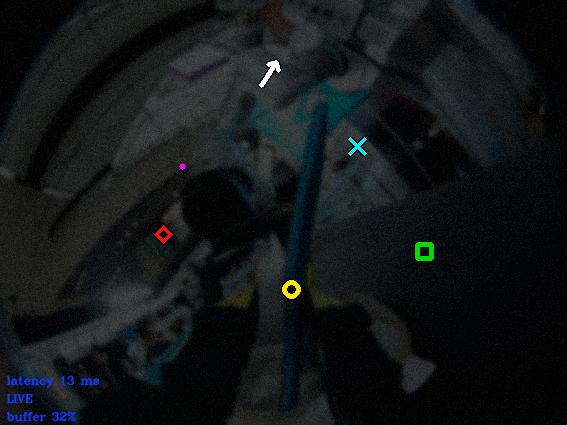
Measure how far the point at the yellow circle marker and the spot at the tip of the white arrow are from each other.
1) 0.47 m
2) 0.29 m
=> 1
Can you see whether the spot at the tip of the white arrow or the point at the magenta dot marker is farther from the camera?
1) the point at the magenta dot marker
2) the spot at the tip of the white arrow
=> 1
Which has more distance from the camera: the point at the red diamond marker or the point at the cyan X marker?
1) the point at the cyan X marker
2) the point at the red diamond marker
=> 2
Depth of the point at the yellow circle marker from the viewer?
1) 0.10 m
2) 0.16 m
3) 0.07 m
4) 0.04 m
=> 1
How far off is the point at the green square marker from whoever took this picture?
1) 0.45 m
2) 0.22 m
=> 2
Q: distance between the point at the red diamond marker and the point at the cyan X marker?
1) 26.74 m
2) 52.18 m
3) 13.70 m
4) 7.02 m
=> 4
